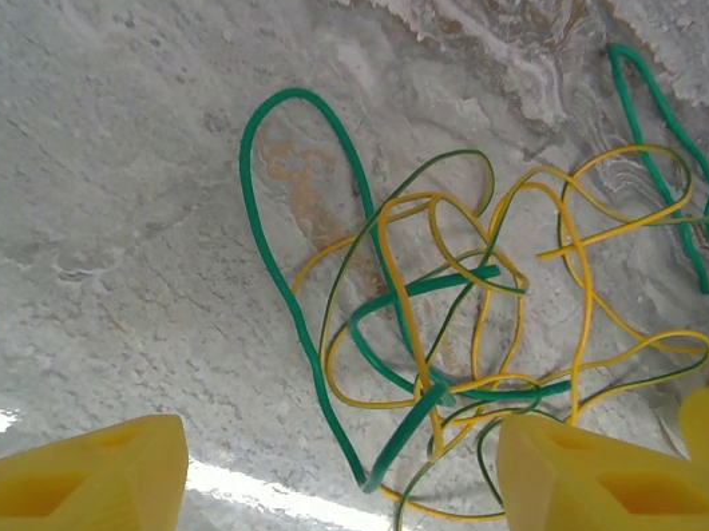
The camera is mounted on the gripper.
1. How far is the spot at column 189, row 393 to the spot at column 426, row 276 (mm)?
84
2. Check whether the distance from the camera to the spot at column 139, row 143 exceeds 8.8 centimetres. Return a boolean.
true
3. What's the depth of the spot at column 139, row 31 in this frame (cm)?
14.4
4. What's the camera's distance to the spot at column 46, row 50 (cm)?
13.7
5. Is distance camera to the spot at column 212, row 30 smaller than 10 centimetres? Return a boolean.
false
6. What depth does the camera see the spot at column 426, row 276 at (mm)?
177
